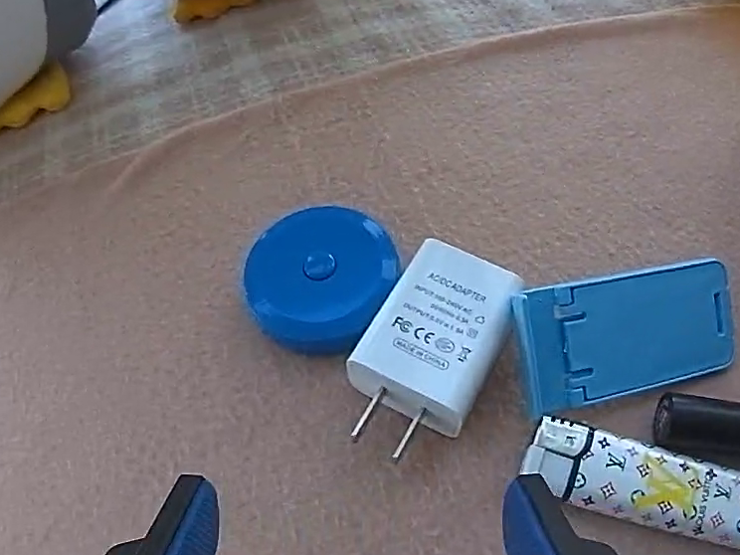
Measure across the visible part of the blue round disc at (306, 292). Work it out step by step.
True size ~ 4.9 cm
Edges: (276, 340), (358, 212)
Apparent size = sqrt((358 - 276)**2 + (340 - 212)**2) = 152 px
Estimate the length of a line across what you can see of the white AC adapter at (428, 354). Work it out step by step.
True size ~ 3.4 cm
Edges: (370, 326), (483, 381)
Apparent size = sqrt((483 - 370)**2 + (381 - 326)**2) = 126 px
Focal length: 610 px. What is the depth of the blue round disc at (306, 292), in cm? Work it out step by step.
Depth = focal length * true size / apparent size = 610 * 4.9 / 152 = 19.7 cm
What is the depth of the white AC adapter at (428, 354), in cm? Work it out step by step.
Depth = focal length * true size / apparent size = 610 * 3.4 / 126 = 16.5 cm
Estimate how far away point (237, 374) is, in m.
0.188
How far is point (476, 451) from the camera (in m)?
0.171
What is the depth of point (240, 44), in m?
0.265
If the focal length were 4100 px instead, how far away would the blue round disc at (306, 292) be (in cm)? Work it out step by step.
Depth = focal length * true size / apparent size = 4100 * 4.9 / 152 = 132.2 cm
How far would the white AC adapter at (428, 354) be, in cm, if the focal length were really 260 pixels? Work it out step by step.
Depth = focal length * true size / apparent size = 260 * 3.4 / 126 = 7.0 cm
